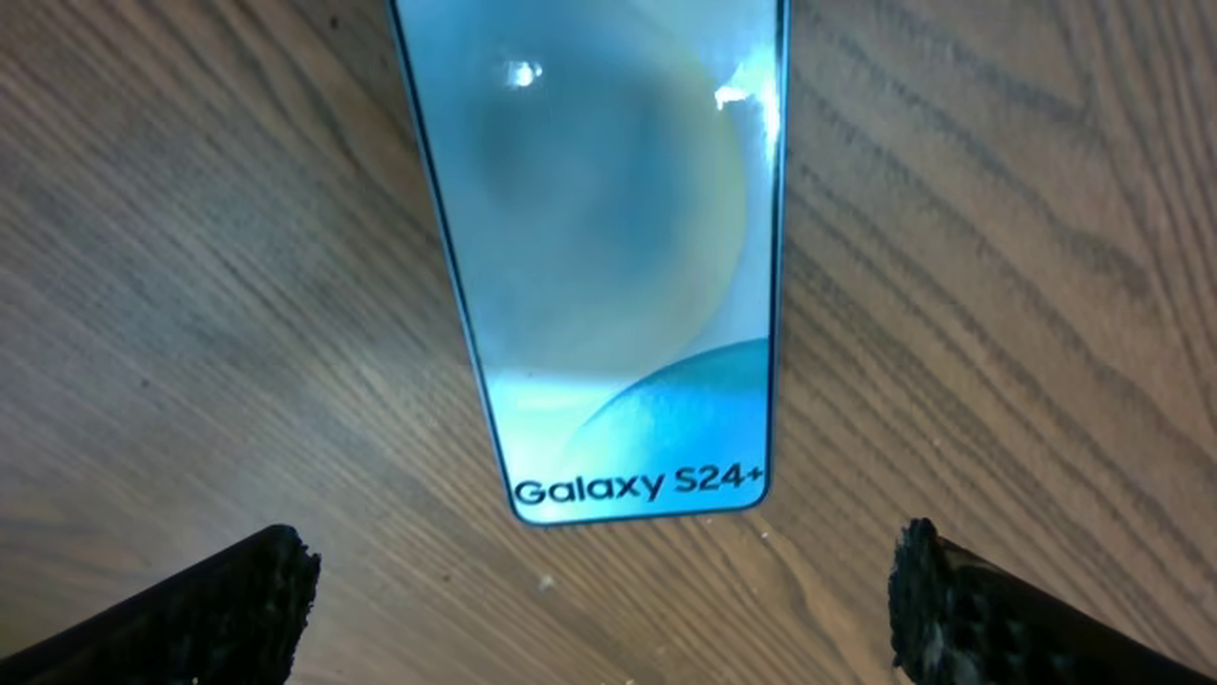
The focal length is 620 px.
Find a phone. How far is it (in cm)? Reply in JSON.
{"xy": [598, 105], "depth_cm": 12.3}
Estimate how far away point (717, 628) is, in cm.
21.8
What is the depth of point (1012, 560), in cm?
20.5
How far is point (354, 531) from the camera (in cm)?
19.2
